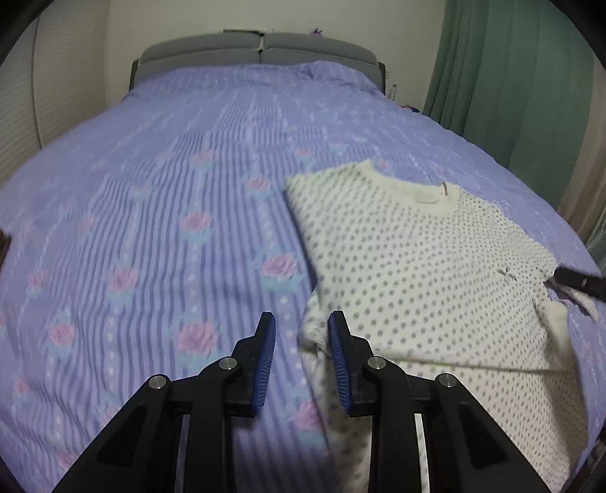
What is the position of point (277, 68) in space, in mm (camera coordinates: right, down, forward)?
(-145, -1038, 1111)

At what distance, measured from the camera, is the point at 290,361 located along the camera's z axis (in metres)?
0.11

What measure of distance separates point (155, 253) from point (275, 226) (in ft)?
0.28

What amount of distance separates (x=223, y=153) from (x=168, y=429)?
0.789ft

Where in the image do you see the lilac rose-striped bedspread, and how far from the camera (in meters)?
(157, 211), 0.158 meters

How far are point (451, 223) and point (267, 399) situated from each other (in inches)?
8.42

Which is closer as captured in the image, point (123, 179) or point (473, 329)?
point (473, 329)

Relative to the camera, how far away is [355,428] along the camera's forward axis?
0.269ft

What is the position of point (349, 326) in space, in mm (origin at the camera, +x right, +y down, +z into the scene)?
(23, 39, 111)

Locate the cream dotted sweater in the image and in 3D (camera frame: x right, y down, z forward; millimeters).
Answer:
(429, 274), at (84, 17, 143)

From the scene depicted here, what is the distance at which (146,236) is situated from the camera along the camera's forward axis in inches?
5.58

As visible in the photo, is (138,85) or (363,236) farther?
(138,85)

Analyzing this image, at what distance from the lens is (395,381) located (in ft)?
0.21

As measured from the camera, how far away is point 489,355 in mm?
102

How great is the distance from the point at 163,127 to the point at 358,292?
15.39 inches

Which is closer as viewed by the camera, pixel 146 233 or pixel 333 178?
pixel 146 233

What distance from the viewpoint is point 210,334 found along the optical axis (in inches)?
4.23

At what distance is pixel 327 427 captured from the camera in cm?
8.4

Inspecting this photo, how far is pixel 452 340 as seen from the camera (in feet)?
0.36

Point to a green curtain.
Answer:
(518, 92)
